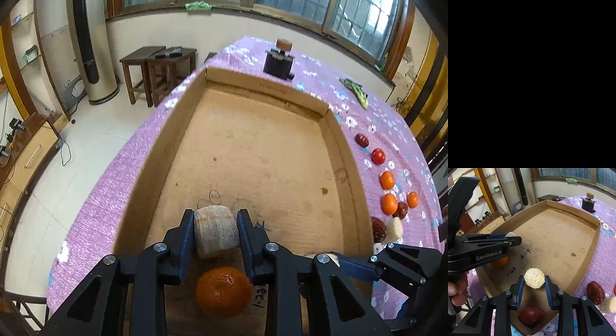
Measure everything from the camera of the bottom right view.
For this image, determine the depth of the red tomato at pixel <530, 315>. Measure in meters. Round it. 0.08 m
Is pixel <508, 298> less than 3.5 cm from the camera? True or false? False
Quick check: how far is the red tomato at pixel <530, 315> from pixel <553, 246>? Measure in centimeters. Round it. 13 cm
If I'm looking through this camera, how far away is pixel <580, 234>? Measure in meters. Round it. 0.18 m
